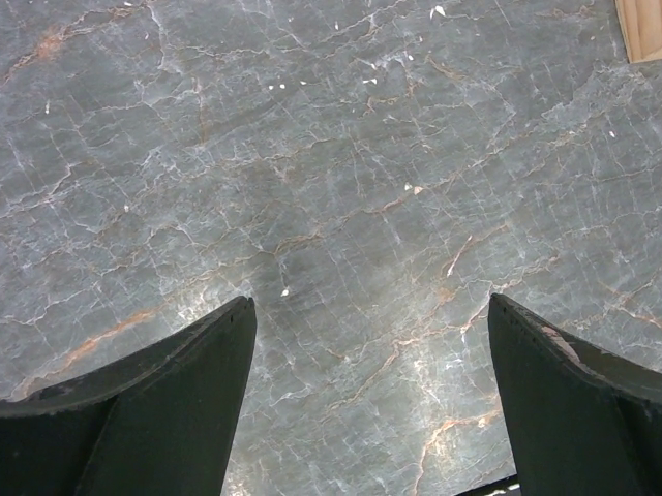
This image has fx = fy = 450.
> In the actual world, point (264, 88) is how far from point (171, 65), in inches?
Best guess: 2.2 in.
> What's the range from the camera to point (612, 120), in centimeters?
Depth: 31.7 cm.
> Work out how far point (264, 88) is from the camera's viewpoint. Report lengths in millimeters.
290 mm.
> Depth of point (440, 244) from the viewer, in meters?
Point (440, 244) sits about 0.299 m away.
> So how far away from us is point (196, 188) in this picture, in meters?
About 0.283 m from the camera.
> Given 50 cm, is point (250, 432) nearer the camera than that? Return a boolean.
true
